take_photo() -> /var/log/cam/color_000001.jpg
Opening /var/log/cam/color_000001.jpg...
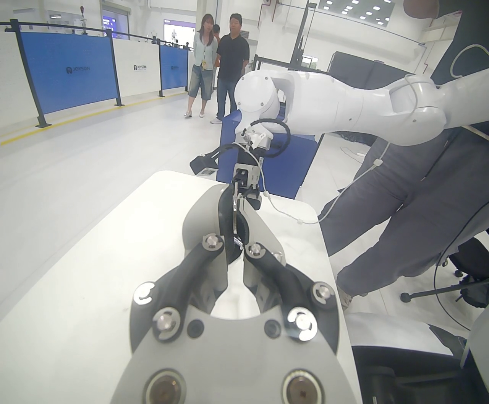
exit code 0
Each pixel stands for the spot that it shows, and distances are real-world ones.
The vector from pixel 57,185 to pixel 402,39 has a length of 7.66 m.
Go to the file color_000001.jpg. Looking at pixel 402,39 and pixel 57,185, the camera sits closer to pixel 57,185.
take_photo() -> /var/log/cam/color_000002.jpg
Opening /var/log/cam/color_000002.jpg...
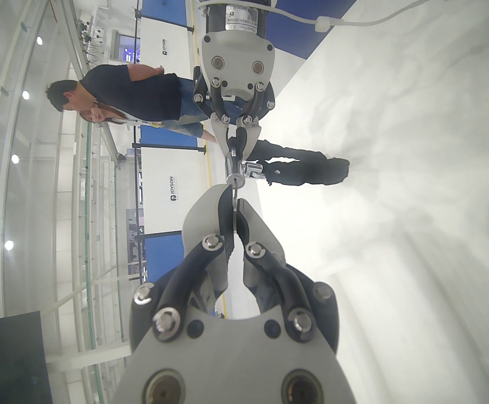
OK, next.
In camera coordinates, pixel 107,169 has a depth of 5.16 m.
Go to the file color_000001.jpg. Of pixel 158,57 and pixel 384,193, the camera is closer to pixel 384,193.
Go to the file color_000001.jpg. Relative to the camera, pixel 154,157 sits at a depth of 2.02 m.
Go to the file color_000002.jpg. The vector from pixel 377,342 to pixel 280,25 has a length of 0.78 m.
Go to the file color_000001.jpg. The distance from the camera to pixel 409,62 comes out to 4.44 m.
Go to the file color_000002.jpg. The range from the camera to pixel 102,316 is 4.15 m.
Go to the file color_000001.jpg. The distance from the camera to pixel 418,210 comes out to 0.56 m.
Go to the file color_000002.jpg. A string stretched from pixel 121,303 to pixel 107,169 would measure 3.65 m.
